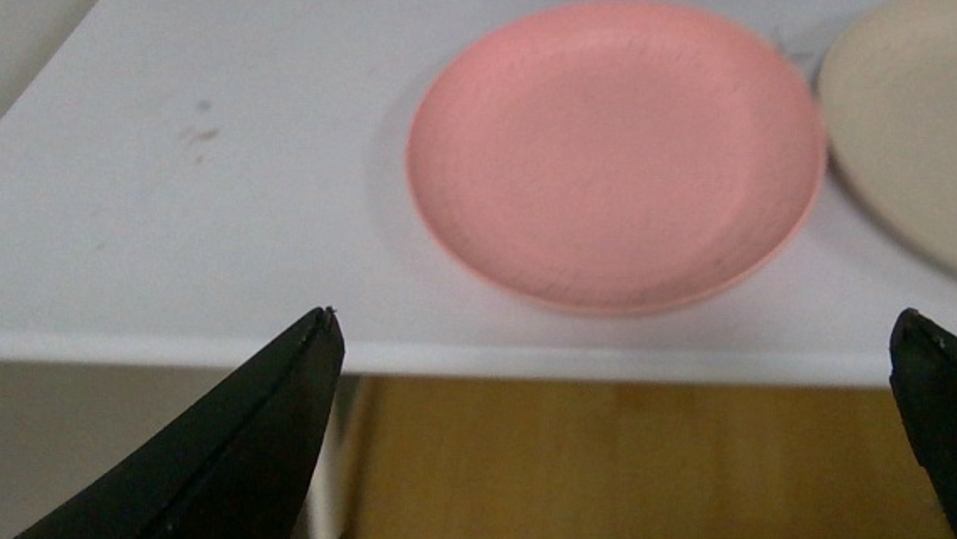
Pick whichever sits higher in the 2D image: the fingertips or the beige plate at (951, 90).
The beige plate at (951, 90)
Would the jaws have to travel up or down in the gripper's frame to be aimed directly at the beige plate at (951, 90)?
Down
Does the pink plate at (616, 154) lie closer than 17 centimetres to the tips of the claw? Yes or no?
No
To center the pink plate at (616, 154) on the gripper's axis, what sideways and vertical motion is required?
Right 3.8 centimetres, then down 12.5 centimetres
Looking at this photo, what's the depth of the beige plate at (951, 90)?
39.7 centimetres
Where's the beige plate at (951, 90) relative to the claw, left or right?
Right
